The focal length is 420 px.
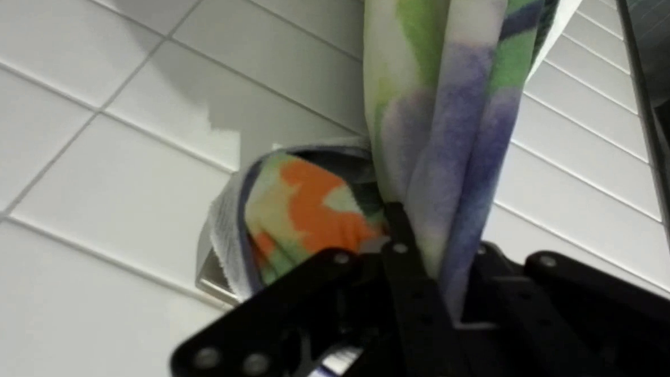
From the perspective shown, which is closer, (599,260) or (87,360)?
(87,360)

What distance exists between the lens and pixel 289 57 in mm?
312

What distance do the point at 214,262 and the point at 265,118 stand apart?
0.107 metres

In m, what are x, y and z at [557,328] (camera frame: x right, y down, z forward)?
(0.046, 0.029, 0.085)

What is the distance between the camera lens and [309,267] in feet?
0.378

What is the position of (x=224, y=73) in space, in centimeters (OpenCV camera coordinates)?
(-7.5, -7.8, 28.5)

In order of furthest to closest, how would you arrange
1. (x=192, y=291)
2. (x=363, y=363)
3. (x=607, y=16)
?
(x=607, y=16) > (x=192, y=291) > (x=363, y=363)

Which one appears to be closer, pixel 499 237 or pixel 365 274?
pixel 365 274

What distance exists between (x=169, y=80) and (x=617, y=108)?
0.460 metres

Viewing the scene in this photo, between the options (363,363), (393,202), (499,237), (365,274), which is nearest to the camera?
(363,363)

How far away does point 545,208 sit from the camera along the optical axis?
0.338m

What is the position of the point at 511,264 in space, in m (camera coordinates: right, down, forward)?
(0.054, 0.023, 0.126)

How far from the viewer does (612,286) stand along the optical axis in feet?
0.354

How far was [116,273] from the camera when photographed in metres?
0.205

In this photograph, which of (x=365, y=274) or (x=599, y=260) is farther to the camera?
(x=599, y=260)

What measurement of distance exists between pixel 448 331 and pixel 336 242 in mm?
76

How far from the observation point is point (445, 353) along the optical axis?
0.076 m

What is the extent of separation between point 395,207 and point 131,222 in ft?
0.466

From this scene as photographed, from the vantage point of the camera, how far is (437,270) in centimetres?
13.1

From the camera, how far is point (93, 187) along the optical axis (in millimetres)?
220

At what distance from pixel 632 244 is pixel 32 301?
42.7cm

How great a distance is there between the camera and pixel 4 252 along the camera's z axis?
193mm

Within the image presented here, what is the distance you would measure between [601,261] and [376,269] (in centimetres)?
29.1
